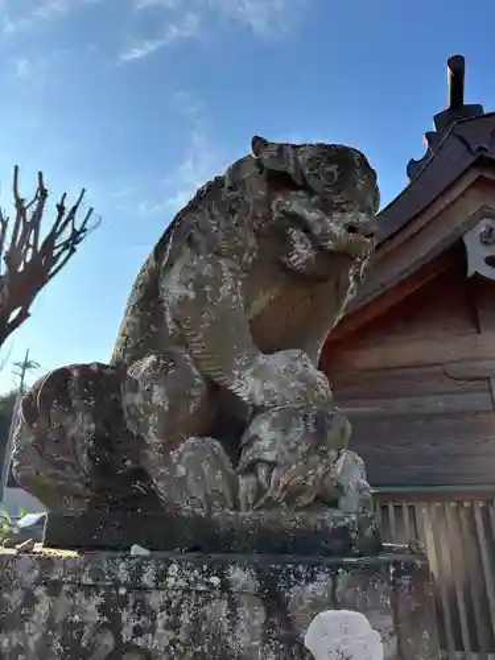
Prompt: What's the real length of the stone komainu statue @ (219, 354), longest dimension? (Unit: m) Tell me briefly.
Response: Physically, the stone komainu statue @ (219, 354) is about 0.875 metres in length.

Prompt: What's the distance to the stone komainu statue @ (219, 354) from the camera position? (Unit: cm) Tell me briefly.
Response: The distance from the camera to the stone komainu statue @ (219, 354) is 164.2 centimetres.

